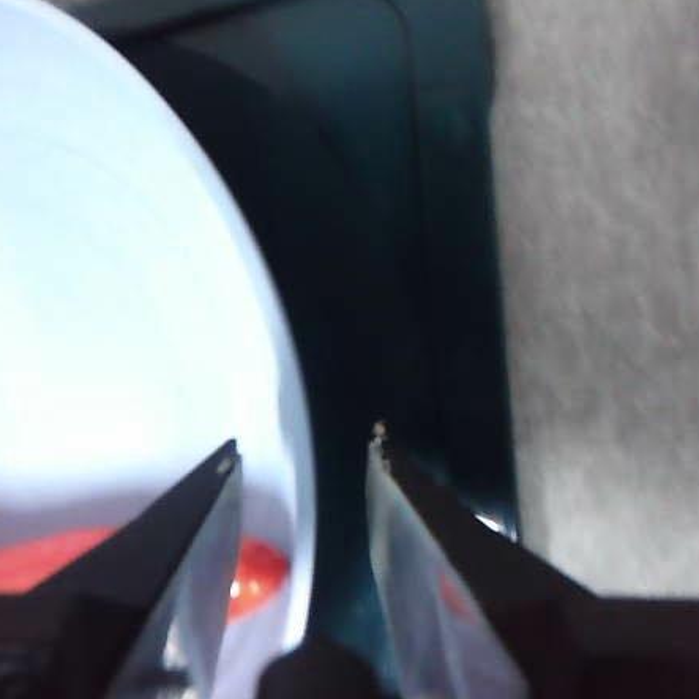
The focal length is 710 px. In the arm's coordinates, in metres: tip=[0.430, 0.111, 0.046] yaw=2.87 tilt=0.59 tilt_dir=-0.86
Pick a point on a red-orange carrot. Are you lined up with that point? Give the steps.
Red-orange carrot: pixel (27, 567)
Going straight down, the gripper lands at: (313, 489)
Error right in the picture ≈ -0.068 m
Error up in the picture ≈ -0.027 m
Picture right, in the arm's axes = (cos(yaw), sin(yaw)) = (cos(2.87), sin(2.87)) = (-0.963, 0.268)
Picture up, in the arm's axes = (-sin(yaw), cos(yaw)) = (-0.268, -0.963)
Move = error right × picture right + error up × picture up = -0.068 × (-0.963, 0.268) + (-0.027) × (-0.268, -0.963) = (0.073, 0.008) m
Target = tip + move = (0.430, 0.111) + (0.073, 0.008) = (0.503, 0.119) m
Length of the move = √(0.073² + 0.008²) = 0.073 m
Lined up (within 0.02 m)? 0.073 ≥ 0.02, so no
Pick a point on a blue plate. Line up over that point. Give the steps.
Blue plate: pixel (27, 259)
Going straight down, the gripper lands at: (313, 489)
Error right in the picture ≈ -0.087 m
Error up in the picture ≈ 0.040 m
Picture right, in the arm's axes = (cos(yaw), sin(yaw)) = (cos(2.87), sin(2.87)) = (-0.963, 0.268)
Picture up, in the arm's axes = (-sin(yaw), cos(yaw)) = (-0.268, -0.963)
Move = error right × picture right + error up × picture up = -0.087 × (-0.963, 0.268) + 0.040 × (-0.268, -0.963) = (0.073, -0.062) m
Target = tip + move = (0.430, 0.111) + (0.073, -0.062) = (0.503, 0.049) m
Length of the move = √(0.073² + (-0.062)²) = 0.096 m
Lined up before the move (within 0.02 m)? 0.096 ≥ 0.02, so no
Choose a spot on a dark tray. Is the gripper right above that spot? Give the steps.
Dark tray: pixel (404, 180)
Going straight down, the gripper lands at: (313, 489)
Error right in the picture ≈ 0.008 m
Error up in the picture ≈ 0.055 m
Picture right, in the arm's axes = (cos(yaw), sin(yaw)) = (cos(2.87), sin(2.87)) = (-0.963, 0.268)
Picture up, in the arm's axes = (-sin(yaw), cos(yaw)) = (-0.268, -0.963)
Move = error right × picture right + error up × picture up = 0.008 × (-0.963, 0.268) + 0.055 × (-0.268, -0.963) = (-0.022, -0.051) m
Target = tip + move = (0.430, 0.111) + (-0.022, -0.051) = (0.408, 0.060) m
Length of the move = √((-0.022)² + (-0.051)²) = 0.056 m
Lined up (within 0.02 m)? 0.056 ≥ 0.02, so no
